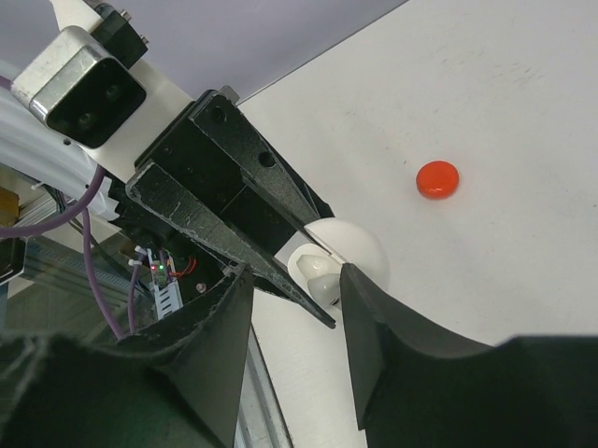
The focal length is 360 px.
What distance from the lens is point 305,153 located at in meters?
0.55

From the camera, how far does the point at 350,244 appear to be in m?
0.15

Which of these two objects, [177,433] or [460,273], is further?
[460,273]

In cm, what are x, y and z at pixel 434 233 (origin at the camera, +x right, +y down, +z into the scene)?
(15.6, 0.8, 42.4)

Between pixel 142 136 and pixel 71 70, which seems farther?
pixel 142 136

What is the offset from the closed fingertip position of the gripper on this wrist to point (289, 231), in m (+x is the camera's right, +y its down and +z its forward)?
(-0.006, -0.015, 0.087)

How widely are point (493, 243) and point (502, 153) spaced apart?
0.395 feet

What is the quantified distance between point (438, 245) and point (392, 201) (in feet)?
0.27

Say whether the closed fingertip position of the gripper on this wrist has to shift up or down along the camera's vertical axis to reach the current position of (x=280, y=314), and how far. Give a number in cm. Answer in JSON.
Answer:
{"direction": "down", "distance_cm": 9.0}

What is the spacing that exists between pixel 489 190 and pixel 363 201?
14.9 cm

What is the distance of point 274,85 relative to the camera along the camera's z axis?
2.121 feet

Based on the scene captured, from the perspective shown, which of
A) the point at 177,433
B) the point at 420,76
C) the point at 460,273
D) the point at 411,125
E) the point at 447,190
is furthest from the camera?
the point at 420,76

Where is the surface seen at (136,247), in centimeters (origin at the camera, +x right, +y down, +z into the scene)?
(-25.8, 3.3, 57.0)

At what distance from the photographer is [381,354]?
0.07 metres

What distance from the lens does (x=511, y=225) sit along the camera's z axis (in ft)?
1.30

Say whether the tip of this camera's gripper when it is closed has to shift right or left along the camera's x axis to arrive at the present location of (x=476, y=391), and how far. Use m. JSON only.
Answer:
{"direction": "right", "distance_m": 0.022}

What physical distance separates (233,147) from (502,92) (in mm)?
441

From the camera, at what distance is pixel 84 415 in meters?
0.04

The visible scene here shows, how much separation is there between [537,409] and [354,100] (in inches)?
22.56

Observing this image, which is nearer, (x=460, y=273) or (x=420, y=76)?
(x=460, y=273)

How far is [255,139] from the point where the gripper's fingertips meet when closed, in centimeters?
7.5

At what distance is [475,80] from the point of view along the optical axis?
19.68 inches

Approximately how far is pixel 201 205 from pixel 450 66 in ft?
1.60

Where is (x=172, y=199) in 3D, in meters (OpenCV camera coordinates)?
(-0.064, -0.014, 0.182)

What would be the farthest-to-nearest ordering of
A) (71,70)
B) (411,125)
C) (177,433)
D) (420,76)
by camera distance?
(420,76)
(411,125)
(71,70)
(177,433)

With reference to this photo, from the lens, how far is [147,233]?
17.00 inches

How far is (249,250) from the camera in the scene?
0.598ft
